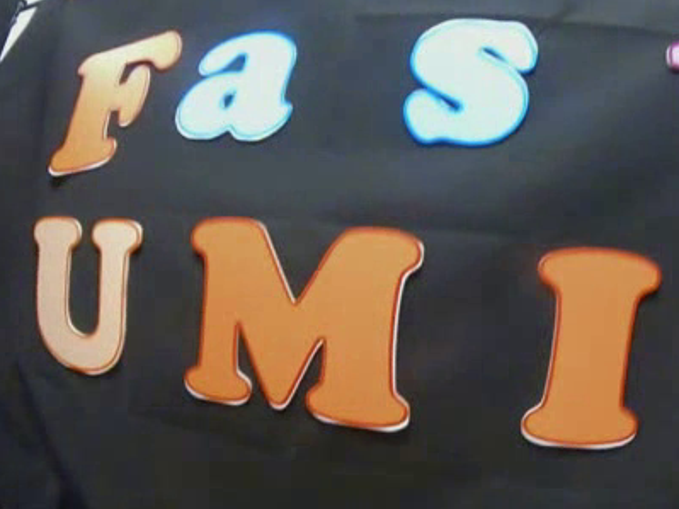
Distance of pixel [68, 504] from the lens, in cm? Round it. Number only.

87

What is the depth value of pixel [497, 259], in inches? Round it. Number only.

25

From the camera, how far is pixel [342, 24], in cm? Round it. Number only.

76

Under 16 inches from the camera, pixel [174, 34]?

Nope

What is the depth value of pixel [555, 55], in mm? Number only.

643

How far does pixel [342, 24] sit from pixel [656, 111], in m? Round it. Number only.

0.47

